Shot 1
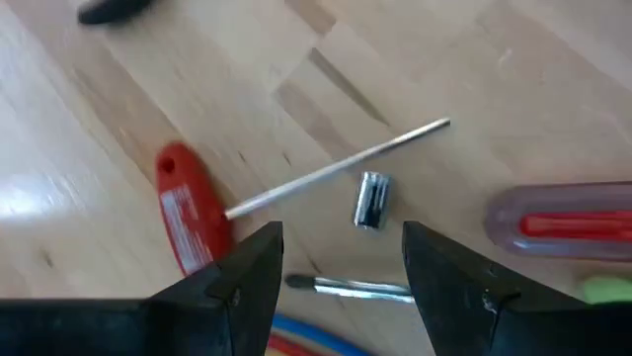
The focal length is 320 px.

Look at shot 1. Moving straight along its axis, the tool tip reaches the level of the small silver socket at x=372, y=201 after 1.7cm.
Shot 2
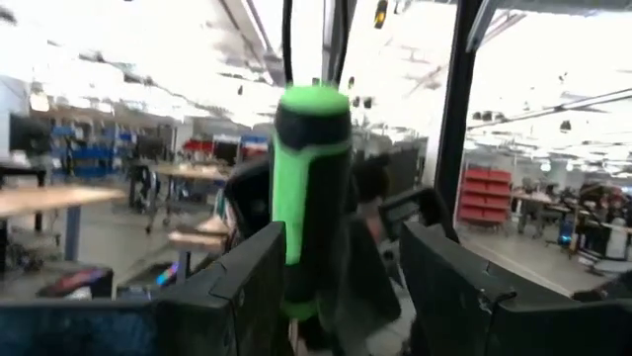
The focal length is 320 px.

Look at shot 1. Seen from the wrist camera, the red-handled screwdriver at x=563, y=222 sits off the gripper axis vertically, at 1.1cm up.
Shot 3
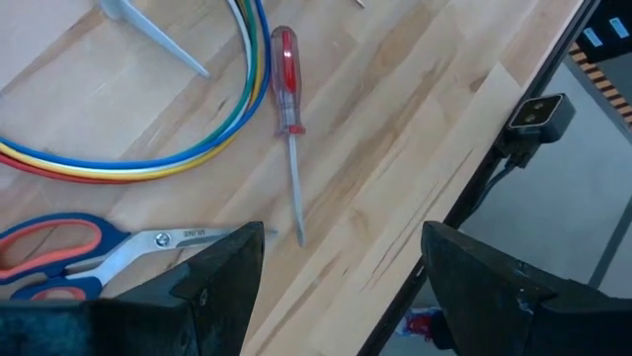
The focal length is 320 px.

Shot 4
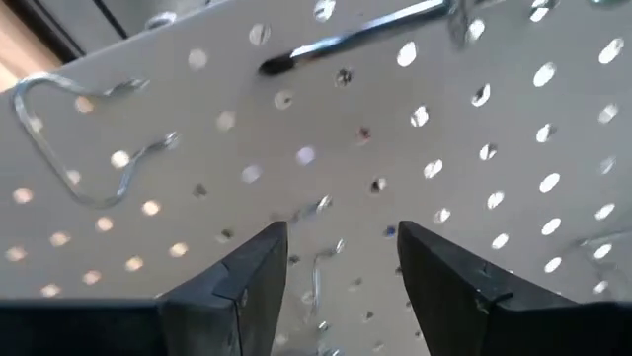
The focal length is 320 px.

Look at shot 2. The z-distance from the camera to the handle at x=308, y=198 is 11.7cm.
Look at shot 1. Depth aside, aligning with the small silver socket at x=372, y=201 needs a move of 1.1cm to the right and 0.6cm up.
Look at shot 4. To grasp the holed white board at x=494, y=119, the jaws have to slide right.
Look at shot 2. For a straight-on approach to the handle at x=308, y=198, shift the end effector 1.4cm to the left and 1.0cm up.
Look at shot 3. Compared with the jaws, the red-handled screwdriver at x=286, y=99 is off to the left.
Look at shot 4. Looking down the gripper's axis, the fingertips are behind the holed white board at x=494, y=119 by 4.4cm.
